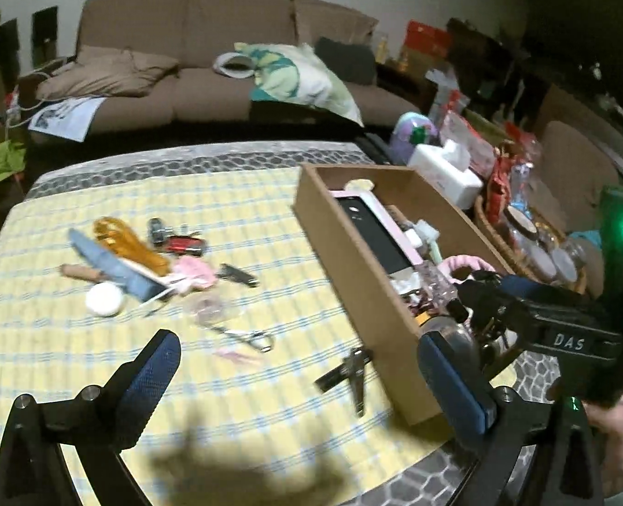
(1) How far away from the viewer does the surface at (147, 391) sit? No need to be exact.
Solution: 77 mm
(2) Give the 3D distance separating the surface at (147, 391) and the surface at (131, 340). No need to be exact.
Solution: 228 mm
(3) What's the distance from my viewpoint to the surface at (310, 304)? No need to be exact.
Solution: 349 mm
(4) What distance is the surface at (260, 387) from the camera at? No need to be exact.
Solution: 261 mm
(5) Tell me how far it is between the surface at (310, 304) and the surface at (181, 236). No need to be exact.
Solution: 200 mm
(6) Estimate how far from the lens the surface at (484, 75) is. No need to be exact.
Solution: 1837 mm
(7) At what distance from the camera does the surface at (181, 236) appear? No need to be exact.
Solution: 367 mm
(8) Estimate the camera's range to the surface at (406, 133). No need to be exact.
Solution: 705 mm
